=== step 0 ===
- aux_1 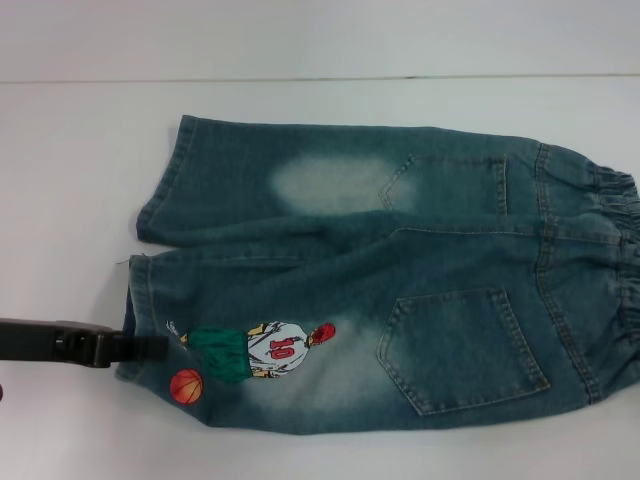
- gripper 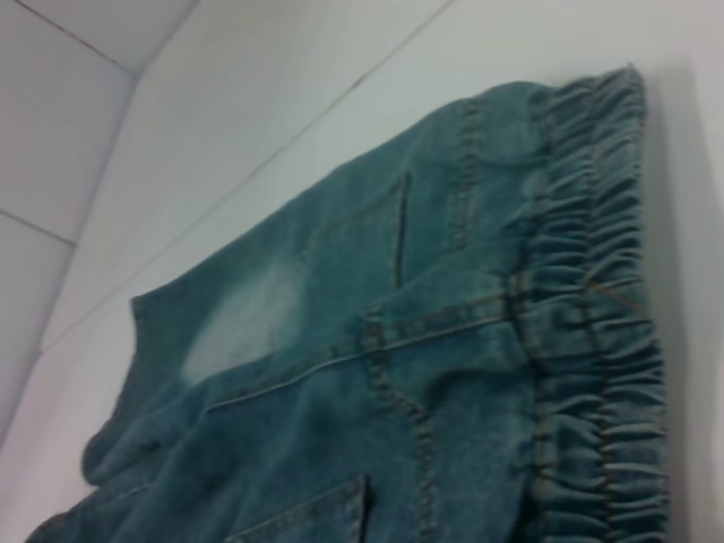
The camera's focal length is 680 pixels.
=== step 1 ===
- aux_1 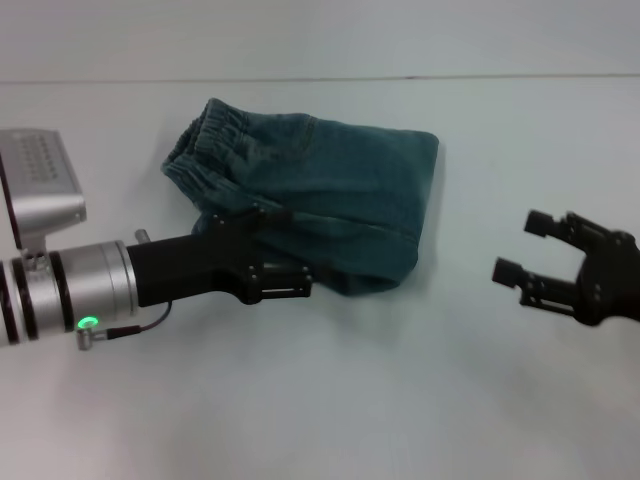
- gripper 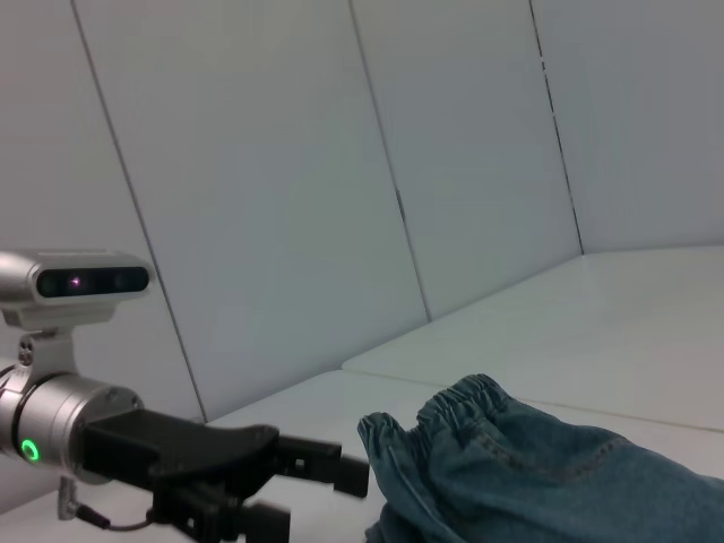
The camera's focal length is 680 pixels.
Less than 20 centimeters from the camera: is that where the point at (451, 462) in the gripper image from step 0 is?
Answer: No
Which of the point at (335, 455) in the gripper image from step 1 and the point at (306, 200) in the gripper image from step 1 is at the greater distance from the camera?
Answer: point at (306, 200) in the gripper image from step 1
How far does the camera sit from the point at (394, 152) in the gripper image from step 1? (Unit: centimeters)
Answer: 106.2
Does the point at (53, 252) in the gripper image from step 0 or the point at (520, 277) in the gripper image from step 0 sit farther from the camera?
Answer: point at (53, 252) in the gripper image from step 0
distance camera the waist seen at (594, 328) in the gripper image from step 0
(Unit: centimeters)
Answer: 22.9
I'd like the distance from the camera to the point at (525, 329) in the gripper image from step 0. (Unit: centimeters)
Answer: 24.3
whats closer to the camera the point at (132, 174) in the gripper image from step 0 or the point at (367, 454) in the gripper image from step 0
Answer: point at (367, 454) in the gripper image from step 0
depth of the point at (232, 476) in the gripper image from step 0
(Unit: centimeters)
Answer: 38.6
